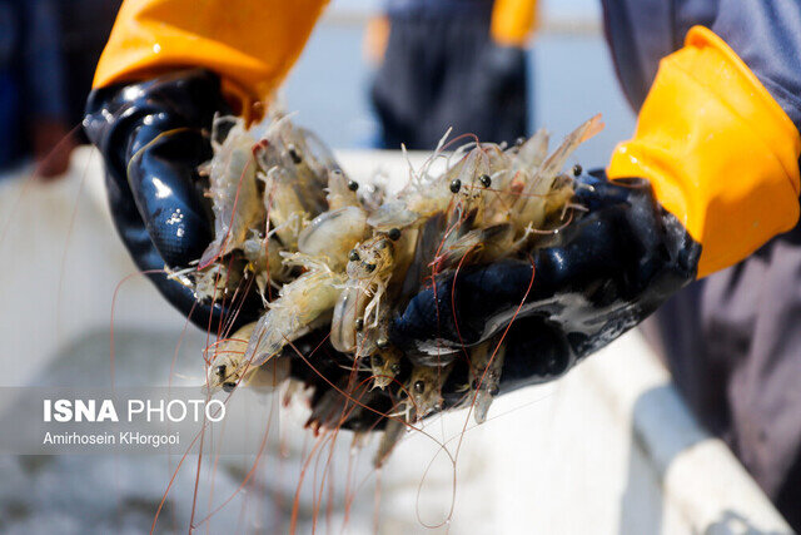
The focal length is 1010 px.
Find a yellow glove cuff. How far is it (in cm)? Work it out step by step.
Position in the image: (715, 152)
Endpoints: (687, 34), (747, 254)
Size in the image = sqrt((747 - 687)**2 + (254 - 34)**2) = 228 px
Real size ~ 14.3 cm
Distance = focal length * real size / size in the image = 1010 * 14.3 / 228 = 63.3 cm
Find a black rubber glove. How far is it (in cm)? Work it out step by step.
Position in the image: (561, 286)
Endpoints: (408, 351), (683, 231)
Size in the image = sqrt((683 - 408)**2 + (351 - 231)**2) = 300 px
Real size ~ 18.2 cm
Distance = focal length * real size / size in the image = 1010 * 18.2 / 300 = 61.3 cm
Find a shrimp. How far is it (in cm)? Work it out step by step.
Position in the image: (232, 189)
Endpoints: (227, 253), (235, 118)
Size in the image = sqrt((235 - 227)**2 + (253 - 118)**2) = 135 px
Real size ~ 8.1 cm
Distance = focal length * real size / size in the image = 1010 * 8.1 / 135 = 60.6 cm
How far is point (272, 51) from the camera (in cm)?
74.2
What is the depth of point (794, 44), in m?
0.64
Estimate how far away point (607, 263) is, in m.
0.60
